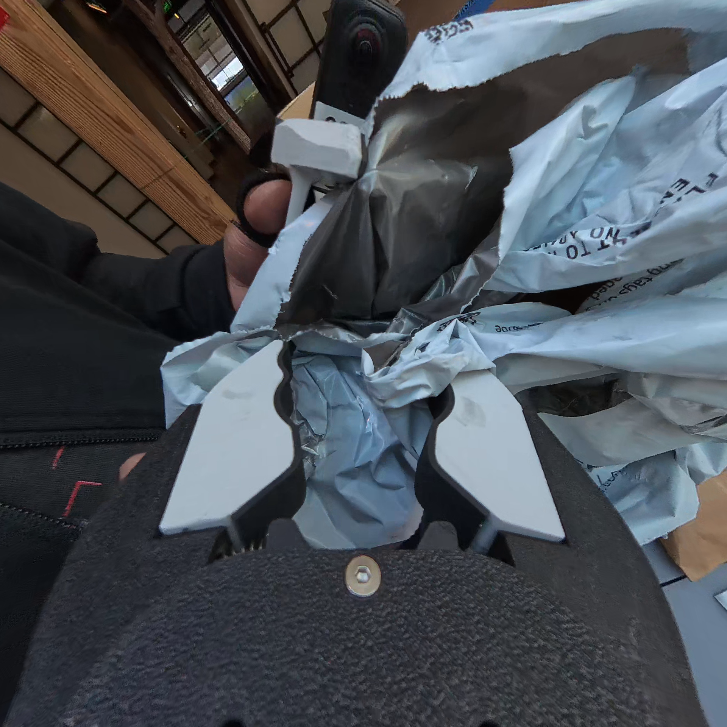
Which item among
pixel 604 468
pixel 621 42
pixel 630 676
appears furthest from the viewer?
pixel 604 468

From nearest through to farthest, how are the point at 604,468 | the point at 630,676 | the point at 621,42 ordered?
the point at 630,676 < the point at 621,42 < the point at 604,468

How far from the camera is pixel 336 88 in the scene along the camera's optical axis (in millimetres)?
184

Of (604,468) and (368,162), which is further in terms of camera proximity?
(604,468)

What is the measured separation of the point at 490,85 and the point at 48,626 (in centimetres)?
17.0

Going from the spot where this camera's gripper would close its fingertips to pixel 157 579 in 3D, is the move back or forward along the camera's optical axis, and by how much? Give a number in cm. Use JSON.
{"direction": "back", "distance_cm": 9.2}

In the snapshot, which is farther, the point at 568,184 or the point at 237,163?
the point at 237,163

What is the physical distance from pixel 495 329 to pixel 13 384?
23.1 centimetres

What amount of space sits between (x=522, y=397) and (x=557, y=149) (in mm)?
87

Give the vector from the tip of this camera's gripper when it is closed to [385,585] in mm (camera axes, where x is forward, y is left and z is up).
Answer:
(-95, -4, -45)

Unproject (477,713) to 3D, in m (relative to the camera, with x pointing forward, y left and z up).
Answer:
(0.038, -0.014, -0.043)

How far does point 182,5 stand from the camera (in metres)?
3.760

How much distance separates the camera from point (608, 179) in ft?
0.309

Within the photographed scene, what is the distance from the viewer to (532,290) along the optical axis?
3.97 inches

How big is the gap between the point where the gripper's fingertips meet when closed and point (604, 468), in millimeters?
130

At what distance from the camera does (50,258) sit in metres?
0.283

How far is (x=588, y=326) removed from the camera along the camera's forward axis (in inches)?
3.78

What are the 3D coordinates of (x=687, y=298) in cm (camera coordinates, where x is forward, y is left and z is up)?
(8.6, -9.1, 1.8)

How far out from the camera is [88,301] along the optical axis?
263mm

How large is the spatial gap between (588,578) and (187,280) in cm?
35.3

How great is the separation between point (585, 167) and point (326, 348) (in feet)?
0.340

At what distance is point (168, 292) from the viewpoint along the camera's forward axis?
0.310m

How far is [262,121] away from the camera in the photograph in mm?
3921

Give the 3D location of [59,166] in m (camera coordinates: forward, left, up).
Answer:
(3.687, 3.673, 2.378)

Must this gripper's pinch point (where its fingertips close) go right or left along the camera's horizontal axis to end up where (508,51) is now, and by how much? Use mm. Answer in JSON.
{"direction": "right", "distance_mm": 42}

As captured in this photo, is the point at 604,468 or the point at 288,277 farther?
the point at 604,468

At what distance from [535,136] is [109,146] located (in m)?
1.574
